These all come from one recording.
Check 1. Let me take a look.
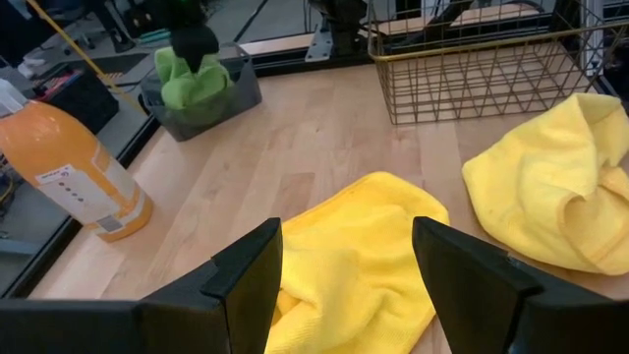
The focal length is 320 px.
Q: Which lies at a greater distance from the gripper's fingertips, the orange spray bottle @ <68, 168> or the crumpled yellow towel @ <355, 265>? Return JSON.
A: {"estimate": "orange spray bottle"}
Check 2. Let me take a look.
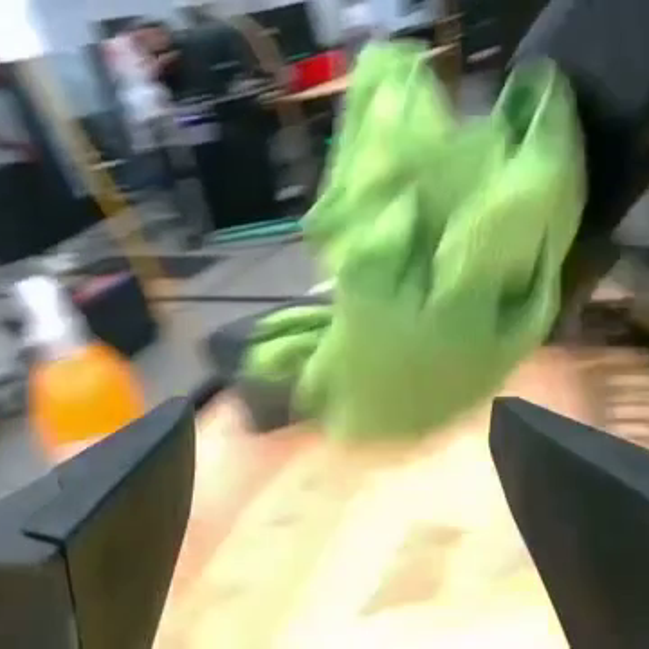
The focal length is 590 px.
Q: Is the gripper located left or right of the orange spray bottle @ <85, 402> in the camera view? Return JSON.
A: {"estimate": "right"}
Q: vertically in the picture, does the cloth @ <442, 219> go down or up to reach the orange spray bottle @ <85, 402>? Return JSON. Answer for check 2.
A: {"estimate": "down"}
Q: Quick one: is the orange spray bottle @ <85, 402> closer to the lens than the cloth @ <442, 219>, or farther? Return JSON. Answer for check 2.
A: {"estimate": "farther"}
